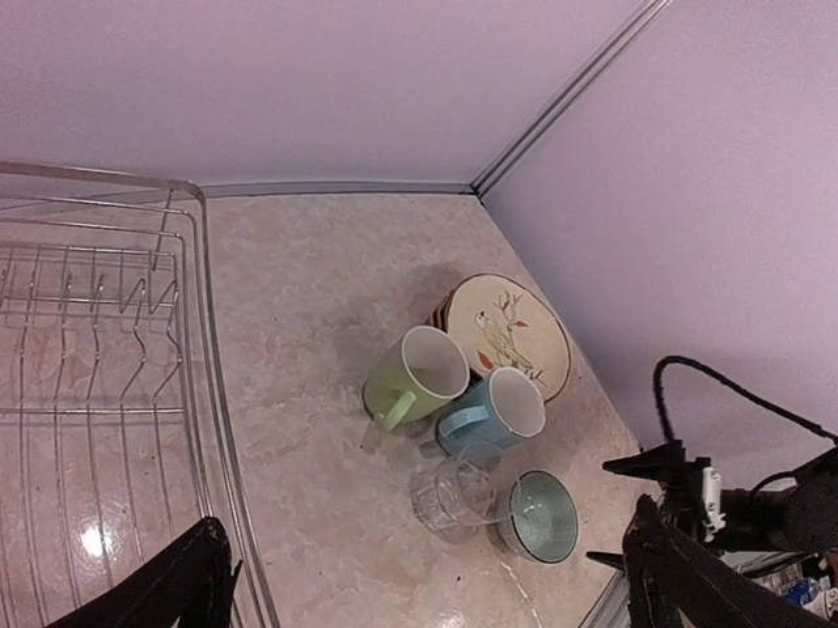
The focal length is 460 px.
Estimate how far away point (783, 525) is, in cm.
24.8
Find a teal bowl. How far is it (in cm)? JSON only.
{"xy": [544, 517], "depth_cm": 51.2}
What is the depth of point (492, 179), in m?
0.965
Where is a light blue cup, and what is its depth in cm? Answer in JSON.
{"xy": [495, 412], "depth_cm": 44.7}
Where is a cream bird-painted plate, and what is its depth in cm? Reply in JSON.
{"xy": [504, 334], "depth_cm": 62.3}
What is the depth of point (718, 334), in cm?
70.9
